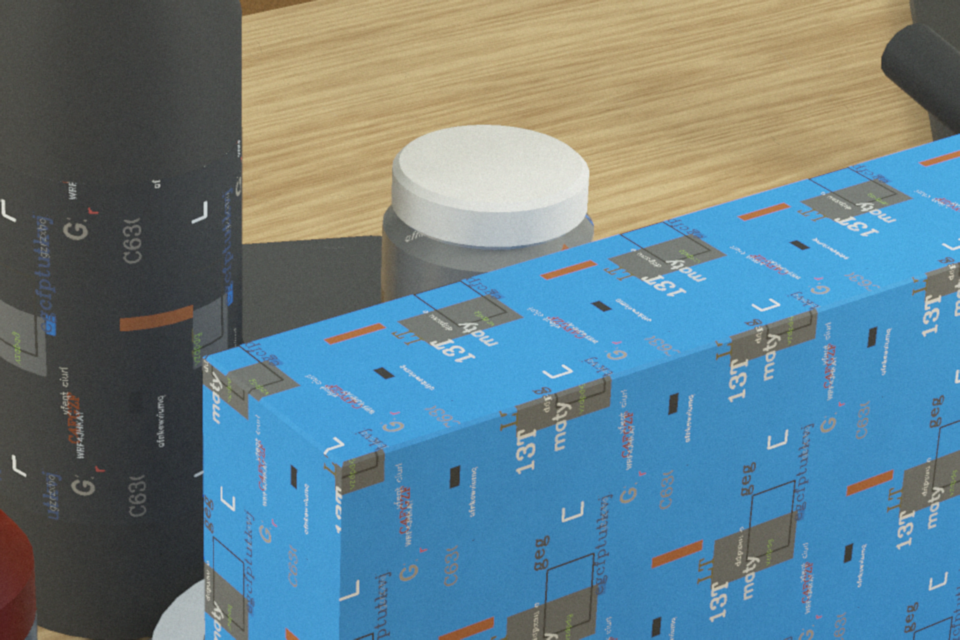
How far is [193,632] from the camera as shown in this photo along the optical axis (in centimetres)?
85.4

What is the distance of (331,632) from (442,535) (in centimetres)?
3.1

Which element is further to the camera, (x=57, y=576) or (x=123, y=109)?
(x=57, y=576)

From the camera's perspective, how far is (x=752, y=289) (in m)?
0.691

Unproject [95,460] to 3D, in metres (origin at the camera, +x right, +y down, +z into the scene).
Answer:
(-0.111, 0.040, 0.862)

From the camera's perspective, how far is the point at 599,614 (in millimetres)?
681

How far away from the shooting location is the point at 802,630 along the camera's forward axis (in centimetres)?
72.8

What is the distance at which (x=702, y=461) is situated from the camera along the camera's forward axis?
0.681 m

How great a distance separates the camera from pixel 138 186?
2.703 ft

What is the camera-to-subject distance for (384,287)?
34.89 inches

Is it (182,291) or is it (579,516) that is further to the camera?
(182,291)

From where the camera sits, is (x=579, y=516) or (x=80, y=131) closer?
(x=579, y=516)

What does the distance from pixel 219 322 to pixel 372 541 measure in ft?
0.801

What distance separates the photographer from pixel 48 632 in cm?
89.5

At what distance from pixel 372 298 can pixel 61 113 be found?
278 millimetres

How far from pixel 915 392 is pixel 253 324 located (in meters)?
0.385

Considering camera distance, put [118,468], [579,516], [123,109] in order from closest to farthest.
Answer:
1. [579,516]
2. [123,109]
3. [118,468]

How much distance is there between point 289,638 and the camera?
2.144 feet

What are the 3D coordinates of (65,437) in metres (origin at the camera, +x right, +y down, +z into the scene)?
(-0.119, 0.034, 0.860)

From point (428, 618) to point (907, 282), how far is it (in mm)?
142

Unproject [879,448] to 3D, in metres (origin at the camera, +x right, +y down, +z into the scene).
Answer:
(0.096, 0.031, 0.717)

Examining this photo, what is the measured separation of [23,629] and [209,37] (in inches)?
7.04

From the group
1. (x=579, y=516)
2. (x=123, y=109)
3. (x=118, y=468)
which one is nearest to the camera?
(x=579, y=516)
